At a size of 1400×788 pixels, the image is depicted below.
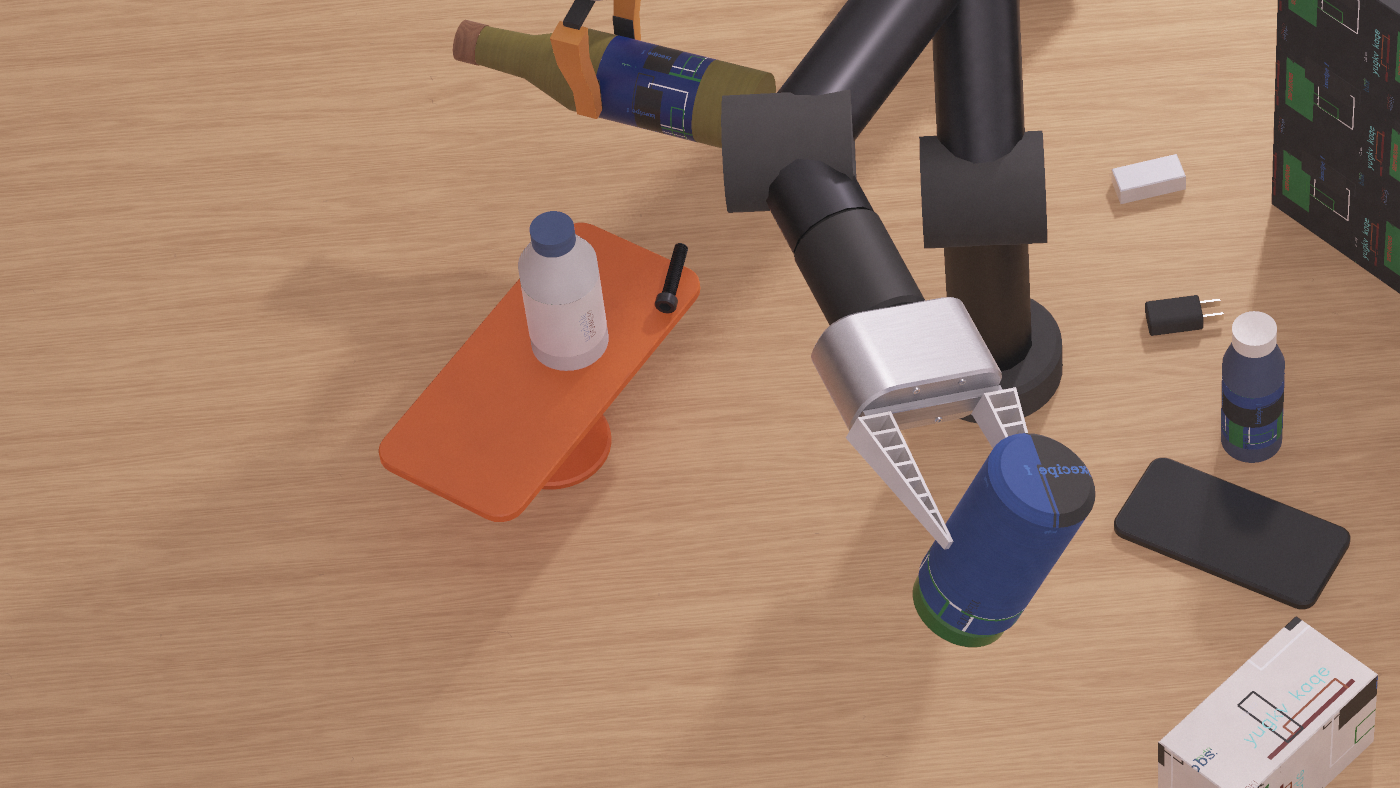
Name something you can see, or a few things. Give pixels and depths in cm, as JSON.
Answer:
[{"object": "phone", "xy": [1232, 533], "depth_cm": 304.7}, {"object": "charger", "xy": [1179, 314], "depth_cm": 315.9}]

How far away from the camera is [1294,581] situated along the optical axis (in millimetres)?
3018

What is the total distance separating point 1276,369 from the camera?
3.027 metres

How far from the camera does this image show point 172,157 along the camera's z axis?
3.350 metres

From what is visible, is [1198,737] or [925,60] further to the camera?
[925,60]

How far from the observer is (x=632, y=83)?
3.158 m

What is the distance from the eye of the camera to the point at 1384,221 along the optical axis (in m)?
3.133

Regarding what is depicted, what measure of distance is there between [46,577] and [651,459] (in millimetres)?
428

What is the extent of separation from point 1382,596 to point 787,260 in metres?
0.511

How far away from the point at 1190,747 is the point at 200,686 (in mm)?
678

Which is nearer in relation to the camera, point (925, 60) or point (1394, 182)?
point (1394, 182)

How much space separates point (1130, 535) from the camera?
3.054 metres

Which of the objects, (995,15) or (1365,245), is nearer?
(995,15)

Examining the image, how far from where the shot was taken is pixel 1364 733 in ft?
9.587

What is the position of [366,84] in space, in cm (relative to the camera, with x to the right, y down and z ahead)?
(-25.1, -23.3, 338.1)

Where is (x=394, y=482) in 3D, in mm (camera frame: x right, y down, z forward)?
(-214, 62, 3142)

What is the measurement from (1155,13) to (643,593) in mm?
640

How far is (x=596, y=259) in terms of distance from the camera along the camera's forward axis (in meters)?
3.027
